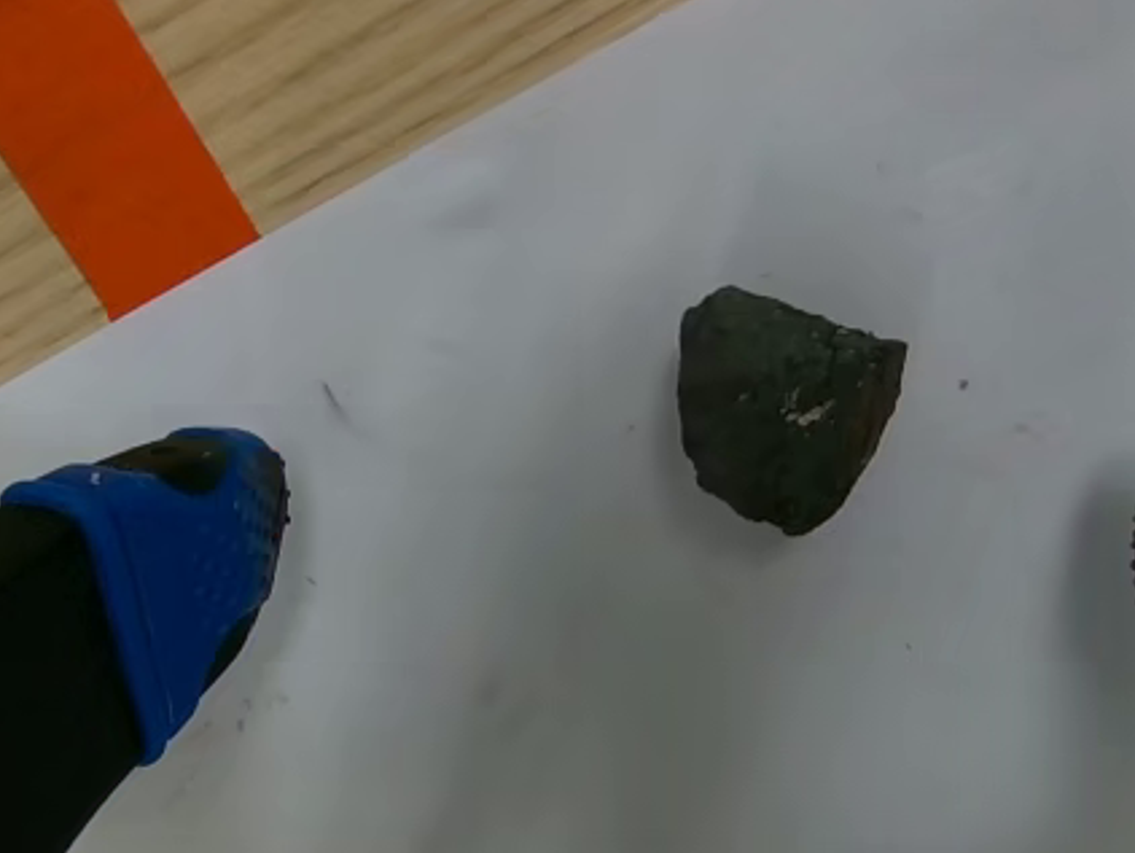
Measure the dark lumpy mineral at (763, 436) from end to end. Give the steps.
Physical size ≈ 2.2 cm
Opposite edges: (739, 512), (805, 313)
Size in pixels = √((805 − 739)² + (512 − 313)²) = 210 px
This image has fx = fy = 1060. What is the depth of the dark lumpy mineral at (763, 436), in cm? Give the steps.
Distance from the camera = focal length × physical size / size in pixels = 1060 × 2.2 / 210 = 11.1 cm
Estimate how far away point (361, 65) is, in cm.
10.9
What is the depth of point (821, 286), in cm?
11.9
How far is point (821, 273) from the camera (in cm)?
11.8
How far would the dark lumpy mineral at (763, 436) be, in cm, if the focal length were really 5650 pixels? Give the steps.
Distance from the camera = focal length × physical size / size in pixels = 5650 × 2.2 / 210 = 59.2 cm
